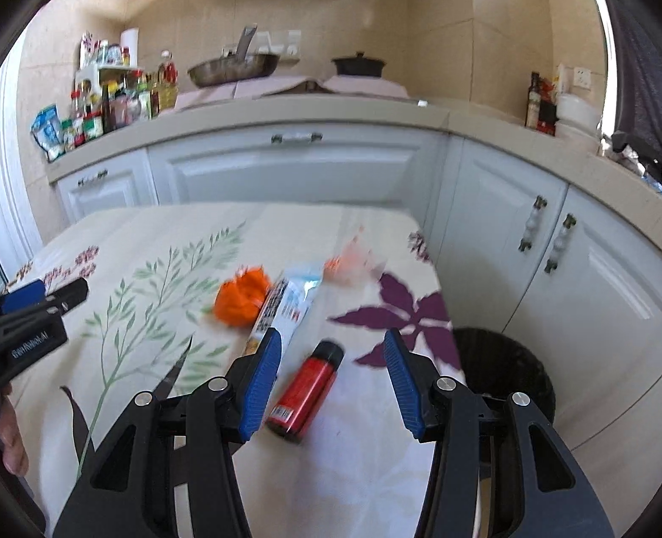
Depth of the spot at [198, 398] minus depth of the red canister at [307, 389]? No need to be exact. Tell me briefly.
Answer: Just about -70 millimetres.
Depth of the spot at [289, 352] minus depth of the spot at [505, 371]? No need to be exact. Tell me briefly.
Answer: Just about -213 millimetres.
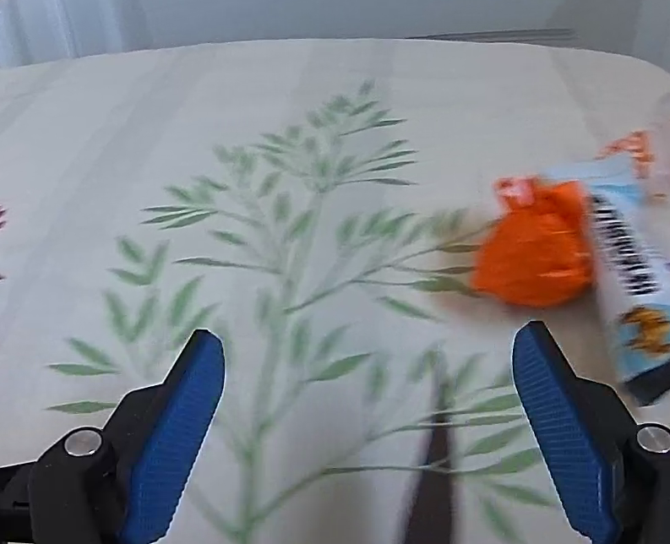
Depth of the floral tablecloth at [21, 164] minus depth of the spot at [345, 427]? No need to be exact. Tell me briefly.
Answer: Just about 119 millimetres.
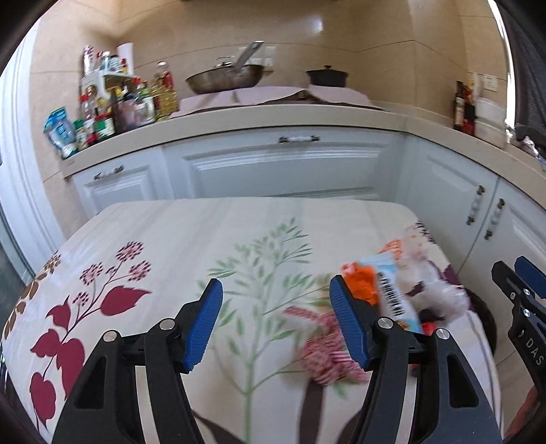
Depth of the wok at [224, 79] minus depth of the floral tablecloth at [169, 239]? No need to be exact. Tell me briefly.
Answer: Just about 281 millimetres.
